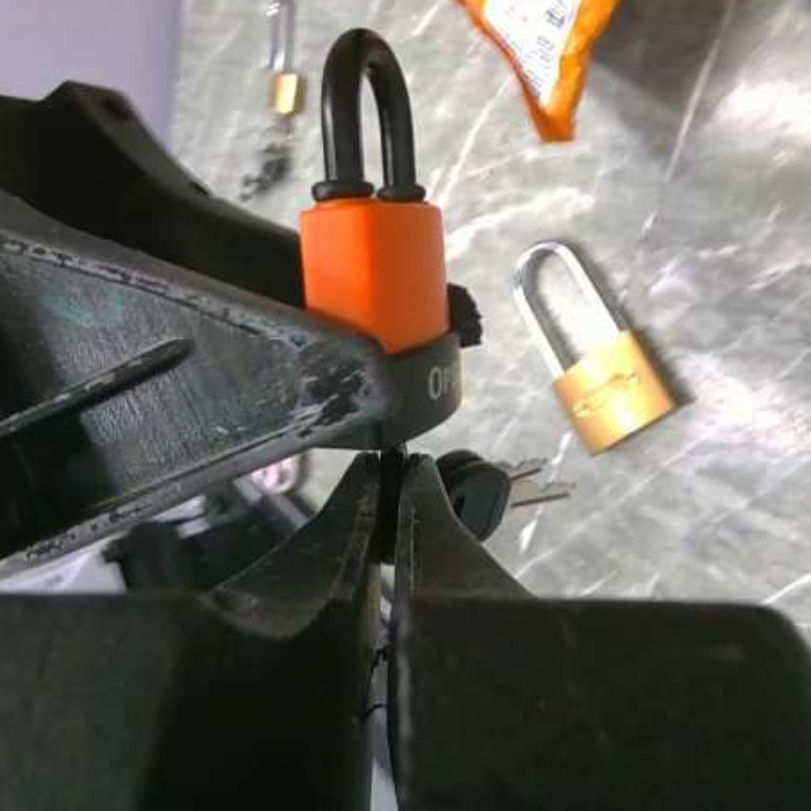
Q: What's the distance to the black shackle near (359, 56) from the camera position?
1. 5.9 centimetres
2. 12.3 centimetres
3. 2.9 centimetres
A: 2
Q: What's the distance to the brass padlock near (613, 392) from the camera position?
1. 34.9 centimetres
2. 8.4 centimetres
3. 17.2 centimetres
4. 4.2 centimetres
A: 1
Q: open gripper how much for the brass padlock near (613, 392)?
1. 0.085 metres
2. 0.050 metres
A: 2
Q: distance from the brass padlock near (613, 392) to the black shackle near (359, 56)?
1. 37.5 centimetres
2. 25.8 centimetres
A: 2
